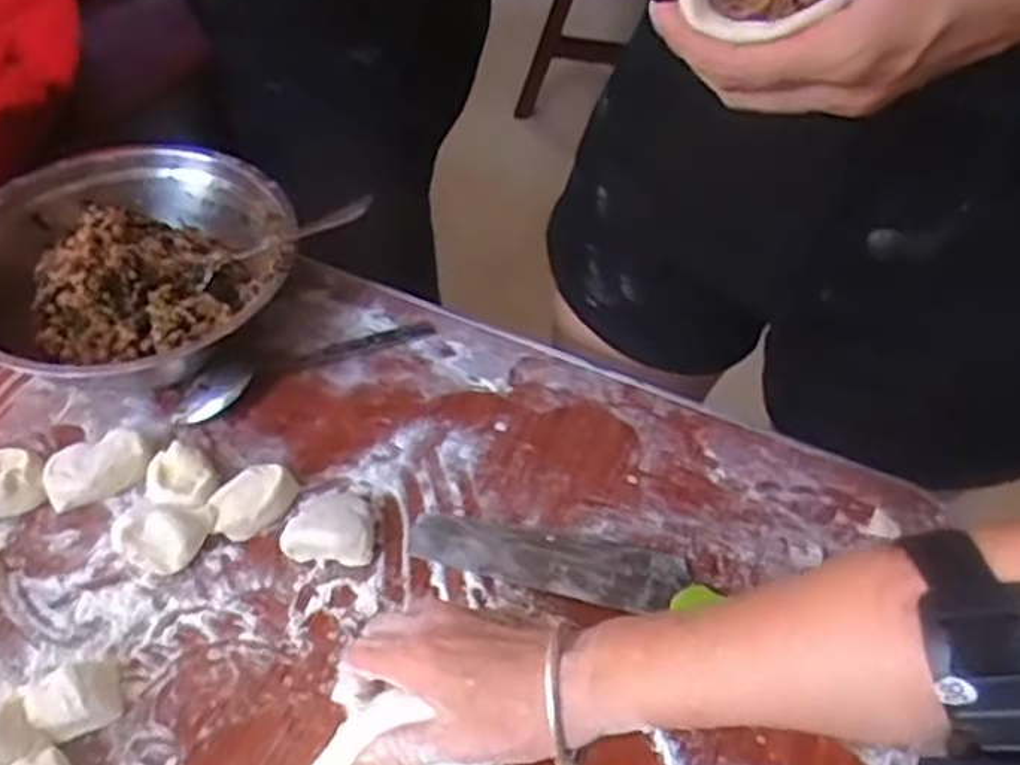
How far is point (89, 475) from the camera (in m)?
0.568
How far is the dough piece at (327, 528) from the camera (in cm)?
56.3
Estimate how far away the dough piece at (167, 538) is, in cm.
55.1
